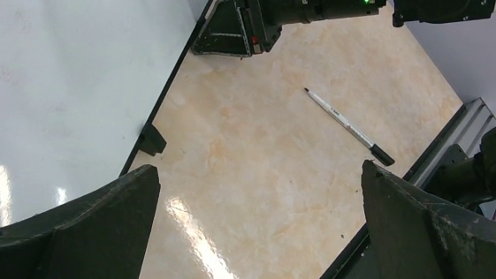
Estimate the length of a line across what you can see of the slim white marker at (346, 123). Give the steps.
True size ≈ 15.8 cm
Opposite edges: (311, 91), (391, 164)
Size in pixels = sqrt((391 - 311)^2 + (164 - 91)^2) = 108 px
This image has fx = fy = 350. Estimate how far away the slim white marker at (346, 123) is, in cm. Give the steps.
Distance from the camera = focal length * true size / size in pixels = 350 * 15.8 / 108 = 51.2 cm
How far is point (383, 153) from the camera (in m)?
0.49
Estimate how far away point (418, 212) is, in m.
0.09
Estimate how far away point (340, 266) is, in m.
0.39
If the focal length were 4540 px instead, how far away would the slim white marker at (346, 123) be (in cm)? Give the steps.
Distance from the camera = focal length * true size / size in pixels = 4540 * 15.8 / 108 = 664.2 cm
